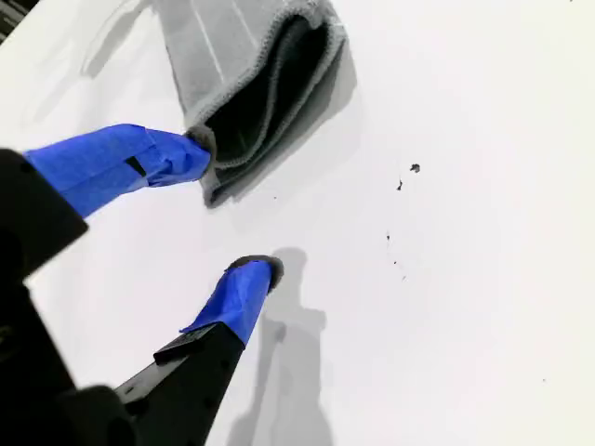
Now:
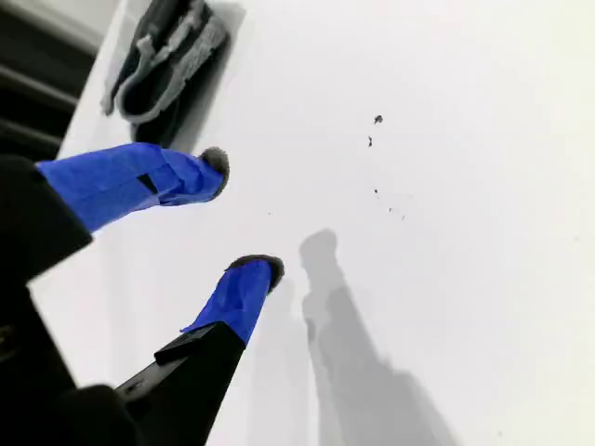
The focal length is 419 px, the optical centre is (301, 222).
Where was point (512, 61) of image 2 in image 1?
[545, 178]
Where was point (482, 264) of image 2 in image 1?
[451, 338]
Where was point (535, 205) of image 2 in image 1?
[512, 314]
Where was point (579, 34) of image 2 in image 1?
out of view
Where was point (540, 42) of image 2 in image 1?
[575, 174]
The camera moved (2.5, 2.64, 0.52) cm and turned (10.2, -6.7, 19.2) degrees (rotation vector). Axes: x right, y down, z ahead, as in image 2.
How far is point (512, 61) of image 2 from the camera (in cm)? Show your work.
In image 1: (545, 178)
Lens distortion: small
With the camera's turn undone = (545, 178) rotated by (-10.2, 6.7, -19.2) degrees = (591, 160)
Shift in y = 160 - 61 = 99 px
Pixels from centre = 160 - 222 = -62 px
Depth = (focal length * move down - pixels from centre * move ahead) / shift = (419 * 2.64 - (-62) * 0.52) / 99 = (1106.16 - (-32.24)) / 99 = 1138.4 / 99 = 11.5 cm
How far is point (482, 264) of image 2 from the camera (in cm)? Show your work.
In image 1: (451, 338)
Lens distortion: small
With the camera's turn undone = (451, 338) rotated by (-10.2, 6.7, -19.2) degrees = (567, 358)
Shift in y = 358 - 264 = 94 px
Pixels from centre = 358 - 222 = 136 px
Depth = (focal length * move down - pixels from centre * move ahead) / shift = (419 * 2.64 - 136 * 0.52) / 94 = (1106.16 - 70.72) / 94 = 1035.44 / 94 = 11.0 cm
